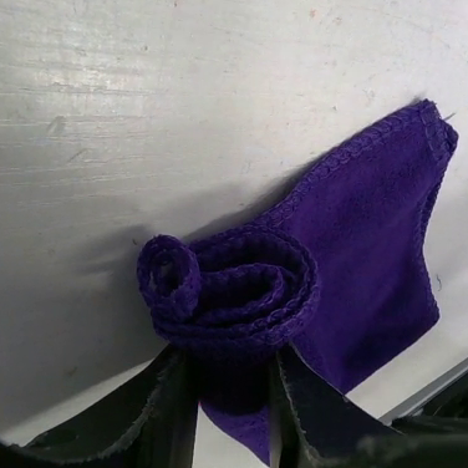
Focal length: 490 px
**Question:** From the wrist camera, does the dark purple towel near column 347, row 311 show up left or right of the gripper?
**Answer:** right

**Question:** Along the approach direction, how far must the gripper still advance to reach the dark purple towel? Roughly is fine.
**Answer:** 3 cm

